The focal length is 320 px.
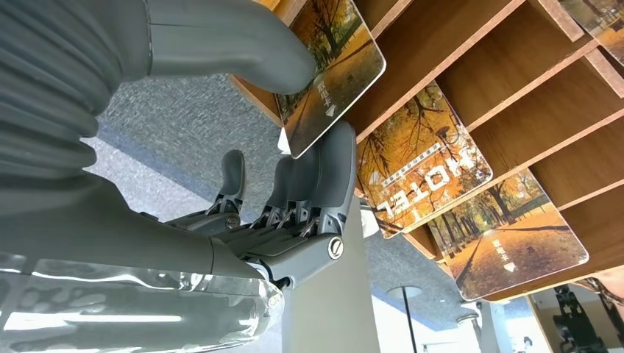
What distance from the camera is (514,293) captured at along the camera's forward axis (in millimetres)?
144

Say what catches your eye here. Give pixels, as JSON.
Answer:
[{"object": "card", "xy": [334, 69]}]
